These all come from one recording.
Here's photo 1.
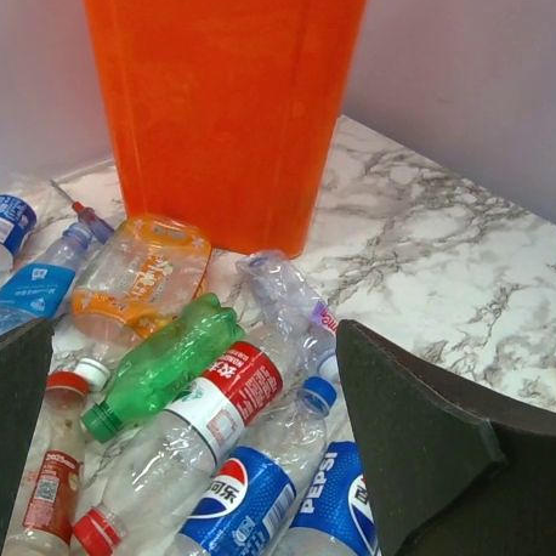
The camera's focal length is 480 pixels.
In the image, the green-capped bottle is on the left.
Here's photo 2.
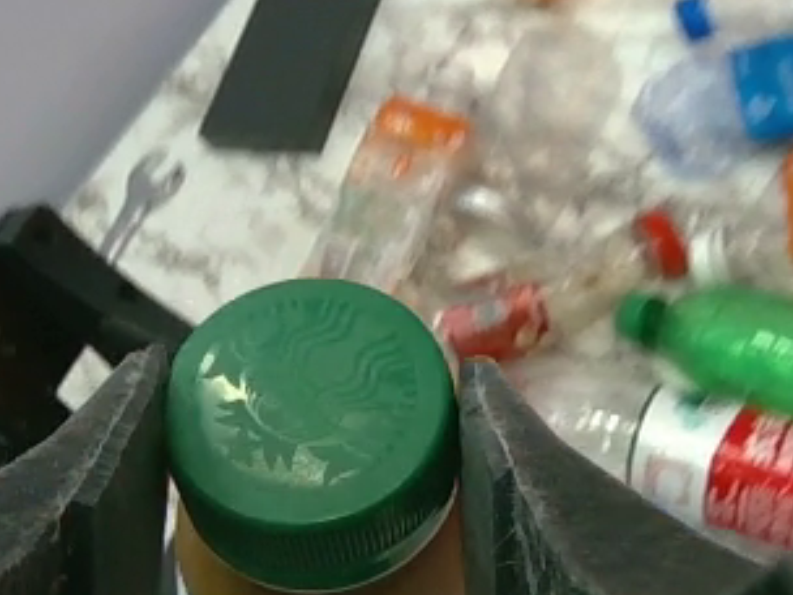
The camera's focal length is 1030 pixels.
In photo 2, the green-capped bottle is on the right.
